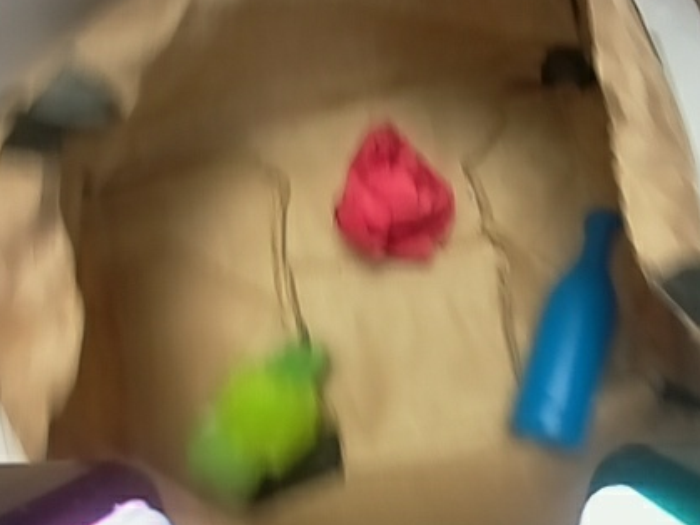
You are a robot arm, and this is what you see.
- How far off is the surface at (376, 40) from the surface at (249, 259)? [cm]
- 12.1 cm
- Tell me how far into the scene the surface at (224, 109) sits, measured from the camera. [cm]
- 27.6 cm
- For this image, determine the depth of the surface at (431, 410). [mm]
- 261 mm
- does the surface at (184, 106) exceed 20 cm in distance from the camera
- Yes
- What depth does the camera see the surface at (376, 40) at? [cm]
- 26.5 cm
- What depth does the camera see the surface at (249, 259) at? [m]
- 0.275 m
